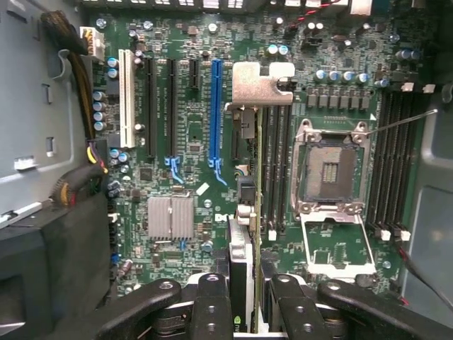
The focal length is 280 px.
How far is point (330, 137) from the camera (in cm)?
27.1
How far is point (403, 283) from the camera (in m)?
0.30
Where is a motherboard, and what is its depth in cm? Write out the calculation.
Pixel: (301, 170)
Edge pixels: (109, 149), (419, 145)
Size in the image = sqrt((419 - 109)^2 + (149 - 145)^2) = 310 px
Physical size ≈ 30.5 cm
Distance from the camera = focal length * physical size / size in the image = 280 * 30.5 / 310 = 27.5 cm
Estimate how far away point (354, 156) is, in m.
0.28
